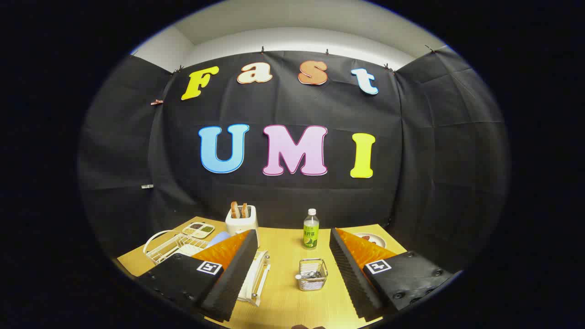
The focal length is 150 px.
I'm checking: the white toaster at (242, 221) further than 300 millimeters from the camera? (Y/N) Y
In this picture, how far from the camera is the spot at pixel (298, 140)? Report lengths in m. approx. 0.755 meters
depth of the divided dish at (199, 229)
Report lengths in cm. approx. 56.2 centimeters
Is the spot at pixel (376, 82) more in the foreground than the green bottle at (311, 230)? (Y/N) N
